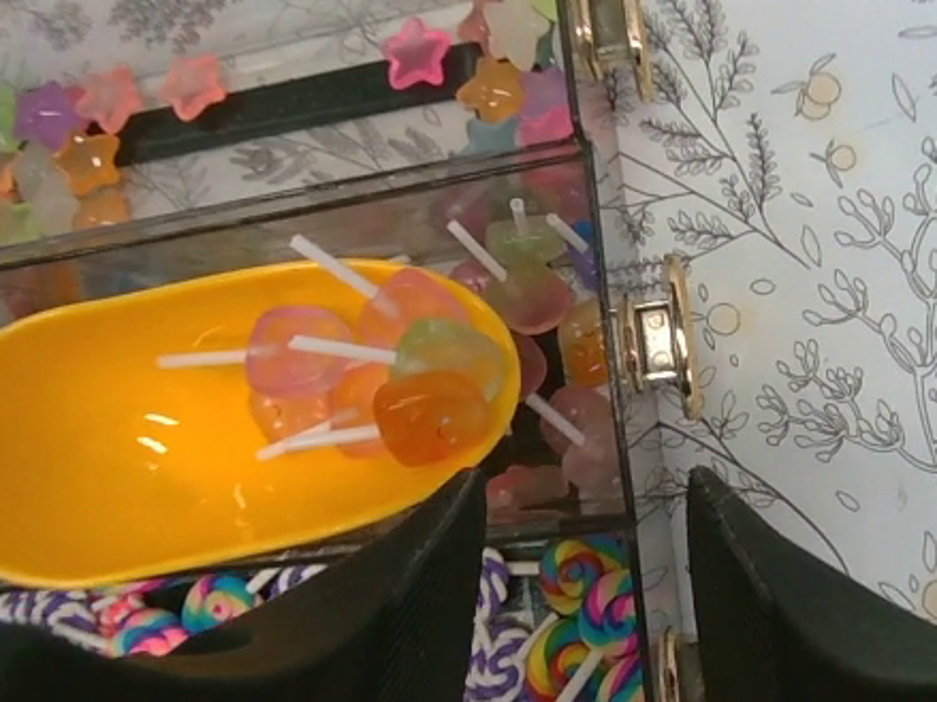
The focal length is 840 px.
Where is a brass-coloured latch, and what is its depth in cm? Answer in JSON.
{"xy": [607, 7], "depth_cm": 20.3}
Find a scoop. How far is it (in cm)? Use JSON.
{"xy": [71, 464], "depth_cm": 18.3}
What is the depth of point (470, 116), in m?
0.250
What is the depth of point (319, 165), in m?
0.258
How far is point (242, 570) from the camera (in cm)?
24.5
